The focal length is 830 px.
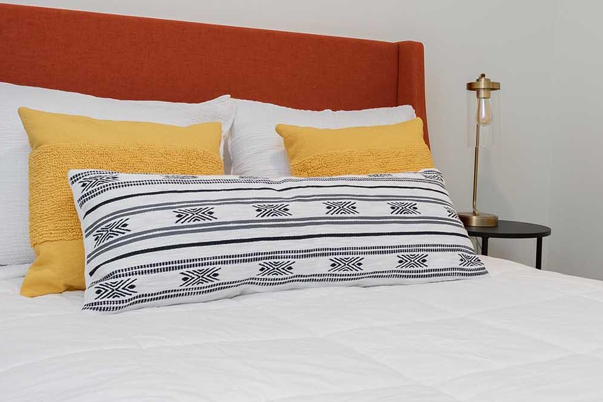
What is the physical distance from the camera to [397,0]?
3.07m

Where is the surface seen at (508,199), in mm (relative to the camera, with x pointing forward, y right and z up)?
(3337, 849, 8)

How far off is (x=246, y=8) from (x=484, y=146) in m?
1.09

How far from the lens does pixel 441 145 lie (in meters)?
3.17

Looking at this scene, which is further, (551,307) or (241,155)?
(241,155)

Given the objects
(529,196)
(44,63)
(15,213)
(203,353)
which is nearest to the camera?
(203,353)

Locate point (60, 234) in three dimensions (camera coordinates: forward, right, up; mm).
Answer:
(1885, -513, -72)

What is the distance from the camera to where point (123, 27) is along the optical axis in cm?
257

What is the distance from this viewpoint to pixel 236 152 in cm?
236

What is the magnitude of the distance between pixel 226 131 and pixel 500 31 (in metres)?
1.40

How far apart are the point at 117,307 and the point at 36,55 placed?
1.11 metres

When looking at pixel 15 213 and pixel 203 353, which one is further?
pixel 15 213

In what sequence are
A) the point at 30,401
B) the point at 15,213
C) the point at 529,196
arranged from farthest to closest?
the point at 529,196, the point at 15,213, the point at 30,401

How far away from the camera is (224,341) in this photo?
1400 mm

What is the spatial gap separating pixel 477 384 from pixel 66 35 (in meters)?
1.80

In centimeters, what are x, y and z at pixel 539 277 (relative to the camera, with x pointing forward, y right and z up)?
(205, 60, -19)

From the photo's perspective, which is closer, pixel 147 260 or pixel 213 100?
pixel 147 260

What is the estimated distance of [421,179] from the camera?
214 centimetres

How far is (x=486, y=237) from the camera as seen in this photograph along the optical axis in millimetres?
2837

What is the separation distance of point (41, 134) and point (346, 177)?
2.36 feet

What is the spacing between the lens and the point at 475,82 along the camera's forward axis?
9.92ft

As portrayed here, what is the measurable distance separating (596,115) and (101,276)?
222cm

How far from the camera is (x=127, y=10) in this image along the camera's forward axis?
268 centimetres
